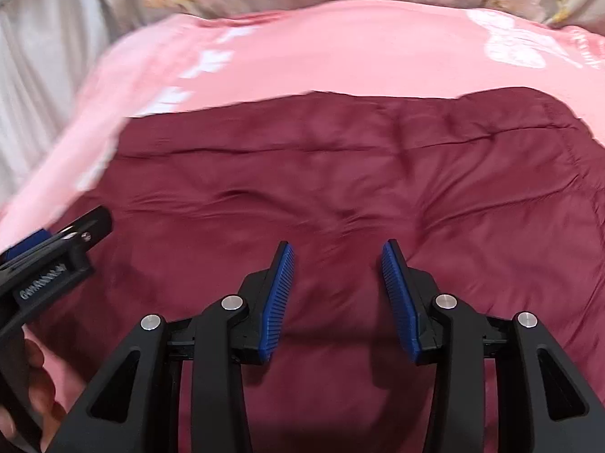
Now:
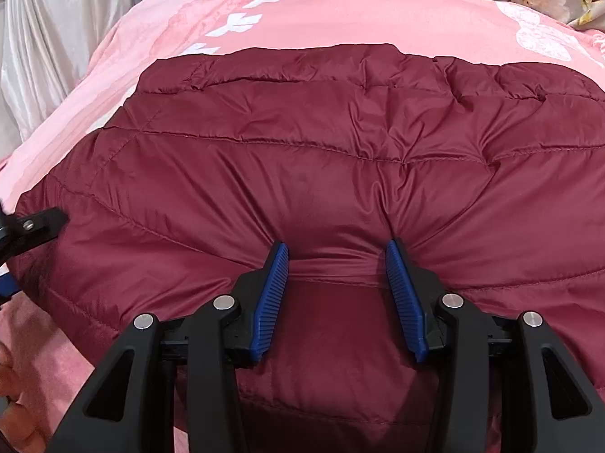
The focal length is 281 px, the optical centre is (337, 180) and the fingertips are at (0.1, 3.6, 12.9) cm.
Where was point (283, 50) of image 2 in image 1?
[240, 105]
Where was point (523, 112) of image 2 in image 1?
[468, 162]
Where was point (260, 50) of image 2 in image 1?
[217, 108]
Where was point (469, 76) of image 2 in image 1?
[414, 123]
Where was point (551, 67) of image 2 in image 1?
[509, 93]
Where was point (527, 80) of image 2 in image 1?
[479, 116]
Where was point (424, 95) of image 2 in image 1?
[363, 156]
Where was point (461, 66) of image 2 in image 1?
[409, 109]
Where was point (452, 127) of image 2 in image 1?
[390, 192]
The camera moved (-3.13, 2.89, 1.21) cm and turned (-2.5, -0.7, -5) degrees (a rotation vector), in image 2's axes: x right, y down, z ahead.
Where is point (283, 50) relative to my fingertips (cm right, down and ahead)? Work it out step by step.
Same point in image 1: (240, 105)
Lens distortion: too large to triangulate
Depth by eye ≈ 21.9 cm
Right of the camera ≈ -4.5 cm
Down from the camera ≈ -11.2 cm
Offset = (right, down, depth) - fingertips = (-4.5, -11.2, 21.9) - (0.1, 3.6, 12.9) = (-4.6, -14.8, 9.0) cm
Would the fingertips close on that exact spot? no
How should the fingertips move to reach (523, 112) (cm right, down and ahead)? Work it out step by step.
Same point in image 1: (468, 162)
Lens distortion: too large to triangulate
Depth by eye ≈ 14.3 cm
Right of the camera ≈ 11.6 cm
Down from the camera ≈ -4.2 cm
Offset = (right, down, depth) - fingertips = (11.6, -4.2, 14.3) - (0.1, 3.6, 12.9) = (11.5, -7.8, 1.4) cm
Would the fingertips close on that exact spot? no
